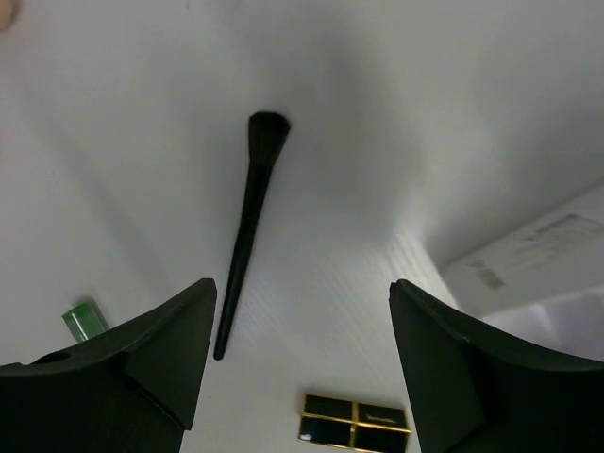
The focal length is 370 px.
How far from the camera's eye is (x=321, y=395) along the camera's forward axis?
267mm

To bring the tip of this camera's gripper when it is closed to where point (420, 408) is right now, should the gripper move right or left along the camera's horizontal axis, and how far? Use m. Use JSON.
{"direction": "right", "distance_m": 0.037}

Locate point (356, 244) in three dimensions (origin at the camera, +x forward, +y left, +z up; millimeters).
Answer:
(240, -30, -9)

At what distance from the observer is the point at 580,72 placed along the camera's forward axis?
0.205 m

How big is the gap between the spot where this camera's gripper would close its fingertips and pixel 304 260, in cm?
9.6

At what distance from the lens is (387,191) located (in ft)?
0.755

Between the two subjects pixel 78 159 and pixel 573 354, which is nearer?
pixel 573 354

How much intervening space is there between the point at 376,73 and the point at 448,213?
95 mm

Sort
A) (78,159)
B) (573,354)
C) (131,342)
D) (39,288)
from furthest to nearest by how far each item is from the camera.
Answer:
(39,288), (78,159), (573,354), (131,342)

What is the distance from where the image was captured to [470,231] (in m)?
0.231

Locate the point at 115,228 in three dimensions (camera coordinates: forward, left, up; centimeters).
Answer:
(25.3, 13.3, 0.2)

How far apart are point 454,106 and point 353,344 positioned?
0.166 m

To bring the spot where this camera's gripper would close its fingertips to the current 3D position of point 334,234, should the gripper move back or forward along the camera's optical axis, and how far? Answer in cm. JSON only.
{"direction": "forward", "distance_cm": 9.0}

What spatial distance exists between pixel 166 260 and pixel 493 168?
0.219 meters

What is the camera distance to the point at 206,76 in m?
0.225

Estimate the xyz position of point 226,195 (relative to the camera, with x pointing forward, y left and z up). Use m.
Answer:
(0.241, 0.054, 0.023)

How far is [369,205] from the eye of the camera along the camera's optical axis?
23.3 centimetres

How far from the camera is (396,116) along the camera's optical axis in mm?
220

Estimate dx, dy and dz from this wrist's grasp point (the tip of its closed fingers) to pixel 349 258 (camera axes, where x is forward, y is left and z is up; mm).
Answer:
(93, -29, 4)

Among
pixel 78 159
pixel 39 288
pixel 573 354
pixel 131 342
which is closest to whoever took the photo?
pixel 131 342

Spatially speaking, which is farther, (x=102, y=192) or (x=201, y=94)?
(x=102, y=192)

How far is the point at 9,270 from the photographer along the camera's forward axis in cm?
26.9

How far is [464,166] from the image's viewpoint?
0.729 ft

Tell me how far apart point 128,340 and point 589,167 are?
0.829 feet

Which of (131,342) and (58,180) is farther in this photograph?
(58,180)

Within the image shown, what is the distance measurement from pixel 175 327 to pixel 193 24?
19.3 cm

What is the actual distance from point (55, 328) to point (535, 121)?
35.6cm
